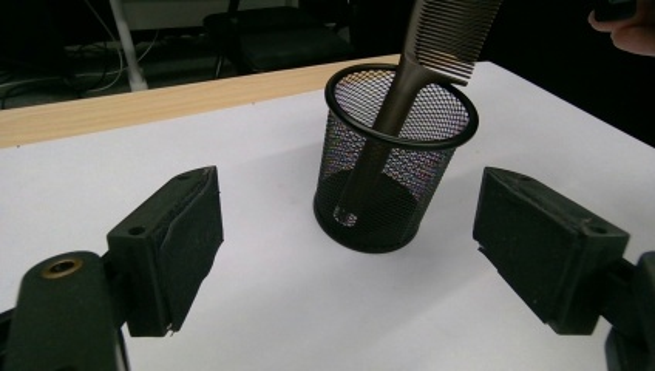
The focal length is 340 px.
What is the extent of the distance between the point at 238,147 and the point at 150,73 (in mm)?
1624

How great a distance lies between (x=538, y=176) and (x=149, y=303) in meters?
0.352

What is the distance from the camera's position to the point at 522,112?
417mm

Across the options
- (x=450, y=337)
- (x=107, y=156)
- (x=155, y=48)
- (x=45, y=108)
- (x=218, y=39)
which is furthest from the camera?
(x=155, y=48)

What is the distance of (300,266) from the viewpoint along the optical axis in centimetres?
22.1

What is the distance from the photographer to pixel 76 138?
0.929ft

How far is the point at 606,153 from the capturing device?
0.370 m

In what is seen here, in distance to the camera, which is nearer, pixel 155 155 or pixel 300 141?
pixel 155 155

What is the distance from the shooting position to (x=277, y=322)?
0.193m

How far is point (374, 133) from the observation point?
17.0 cm

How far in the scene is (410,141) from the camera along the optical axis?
0.168m

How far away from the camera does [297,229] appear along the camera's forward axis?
0.243 meters

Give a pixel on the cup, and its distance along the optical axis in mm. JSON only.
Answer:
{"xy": [394, 164], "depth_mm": 180}

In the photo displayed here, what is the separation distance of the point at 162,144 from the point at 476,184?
0.281 meters

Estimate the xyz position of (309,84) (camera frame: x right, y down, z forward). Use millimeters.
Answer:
(-24, -135, 444)

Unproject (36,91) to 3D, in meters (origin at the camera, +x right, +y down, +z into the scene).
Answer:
(-1.220, -0.393, 1.393)

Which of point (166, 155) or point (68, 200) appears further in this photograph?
point (166, 155)

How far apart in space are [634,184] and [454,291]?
259 mm
